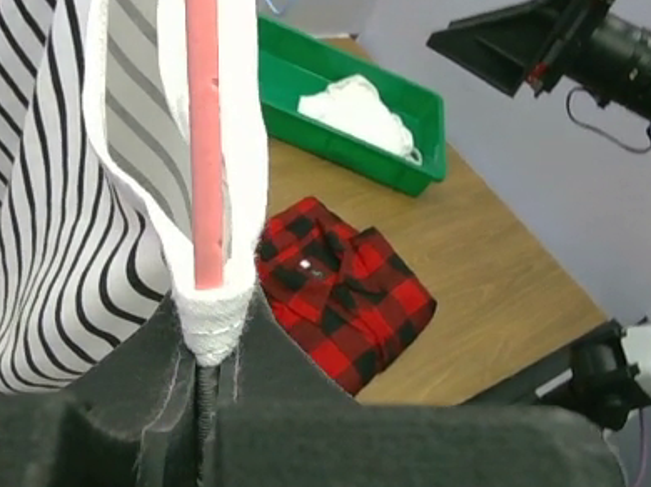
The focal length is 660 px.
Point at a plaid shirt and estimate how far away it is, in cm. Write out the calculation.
Location: (343, 292)
Opposite edges: (272, 217), (399, 353)
Apparent span = sqrt((399 - 272)^2 + (353 - 217)^2) = 186 px
True span ≈ 22.8 cm
Depth = focal length * true span / apparent span = 660 * 22.8 / 186 = 80.9 cm
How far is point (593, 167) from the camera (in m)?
1.013
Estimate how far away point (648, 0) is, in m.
0.911
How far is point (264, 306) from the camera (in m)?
0.116
